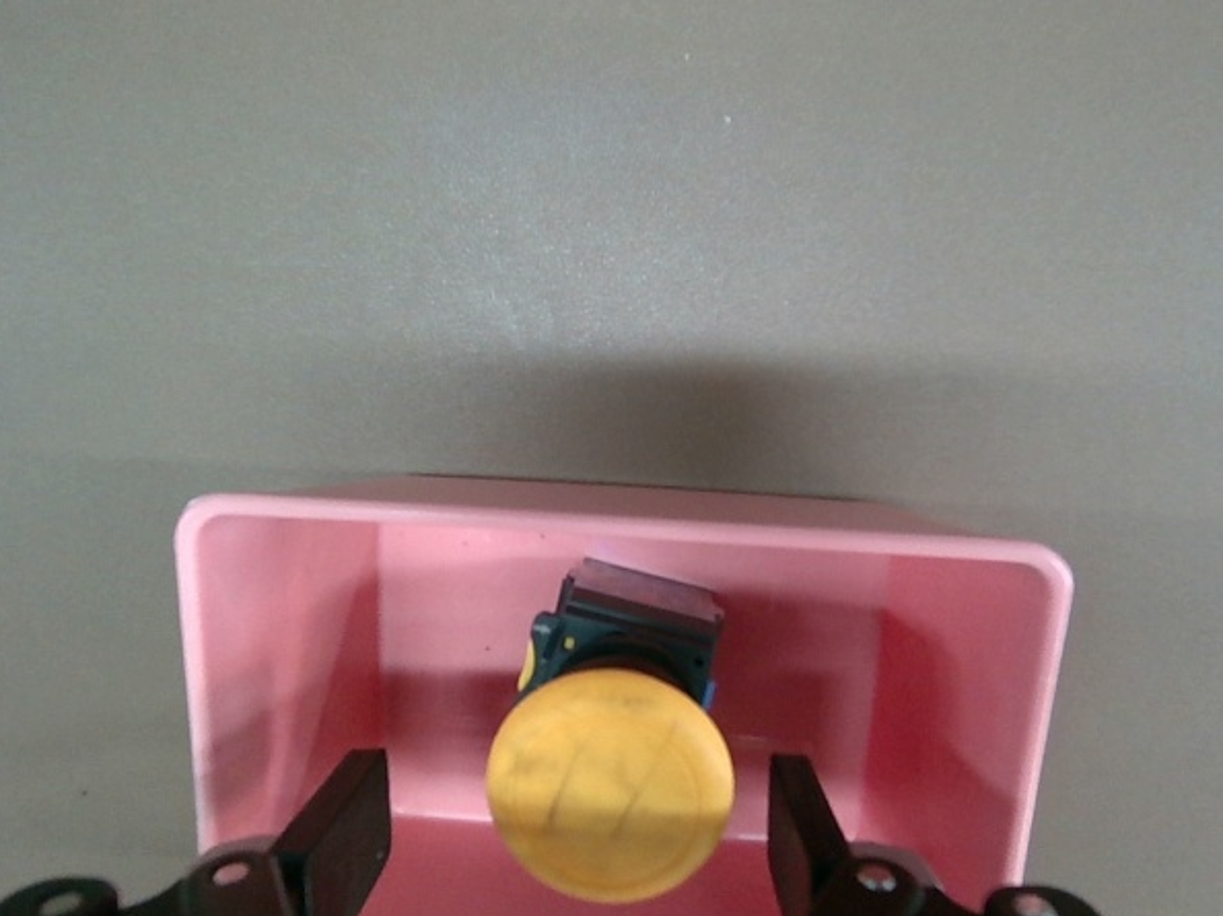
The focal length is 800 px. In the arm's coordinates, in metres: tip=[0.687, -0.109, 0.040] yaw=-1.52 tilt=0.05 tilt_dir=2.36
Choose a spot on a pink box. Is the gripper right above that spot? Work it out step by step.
Pink box: pixel (359, 616)
Spot straight below the gripper: (584, 787)
Error right in the image: about -0.057 m
Error up in the image: about 0.028 m
Image right, in the arm's axes = (cos(yaw), sin(yaw)) = (cos(-1.52), sin(-1.52)) = (0.051, -0.999)
Image up, in the arm's axes = (-sin(yaw), cos(yaw)) = (0.999, 0.051)
Move = error right * image right + error up * image up = -0.057 * (0.051, -0.999) + 0.028 * (0.999, 0.051) = (0.025, 0.058) m
Target = tip + move = (0.687, -0.109) + (0.025, 0.058) = (0.712, -0.051) m
Length of the move = sqrt(0.025^2 + 0.058^2) = 0.063 m
Lined up (within 0.02 m)? 0.063 >= 0.02, so no
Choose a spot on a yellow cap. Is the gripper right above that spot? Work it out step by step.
Yellow cap: pixel (612, 770)
Spot straight below the gripper: (584, 787)
Error right in the image: about 0.008 m
Error up in the image: about 0.025 m
Image right, in the arm's axes = (cos(yaw), sin(yaw)) = (cos(-1.52), sin(-1.52)) = (0.051, -0.999)
Image up, in the arm's axes = (-sin(yaw), cos(yaw)) = (0.999, 0.051)
Move = error right * image right + error up * image up = 0.008 * (0.051, -0.999) + 0.025 * (0.999, 0.051) = (0.025, -0.007) m
Target = tip + move = (0.687, -0.109) + (0.025, -0.007) = (0.712, -0.116) m
Length of the move = sqrt(0.025^2 + (-0.007)^2) = 0.026 m
Lined up (within 0.02 m)? 0.026 >= 0.02, so no
